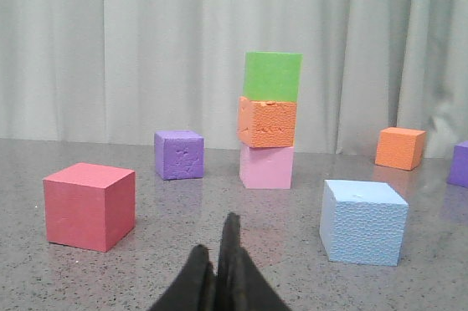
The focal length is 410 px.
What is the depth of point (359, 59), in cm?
72.9
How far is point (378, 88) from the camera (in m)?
0.752
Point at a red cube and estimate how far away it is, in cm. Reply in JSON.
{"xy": [90, 198], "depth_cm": 35.4}
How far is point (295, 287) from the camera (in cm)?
32.6
